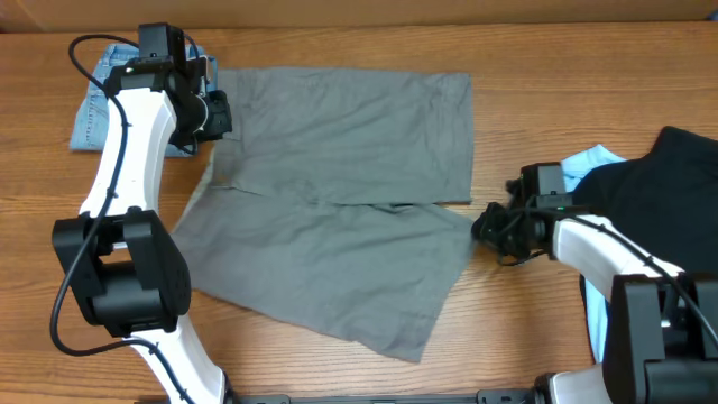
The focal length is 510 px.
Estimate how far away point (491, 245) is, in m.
0.829
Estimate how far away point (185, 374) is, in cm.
59.8
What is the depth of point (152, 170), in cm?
53.4
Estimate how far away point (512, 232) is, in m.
0.792
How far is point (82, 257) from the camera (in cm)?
46.8
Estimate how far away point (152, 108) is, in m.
0.563
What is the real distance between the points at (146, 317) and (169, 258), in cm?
6.6
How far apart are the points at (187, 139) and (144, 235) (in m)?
0.345
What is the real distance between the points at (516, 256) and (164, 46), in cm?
61.4
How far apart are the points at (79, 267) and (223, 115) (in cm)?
36.1
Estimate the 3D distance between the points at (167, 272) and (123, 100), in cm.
21.2
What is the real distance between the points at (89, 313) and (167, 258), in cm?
9.5
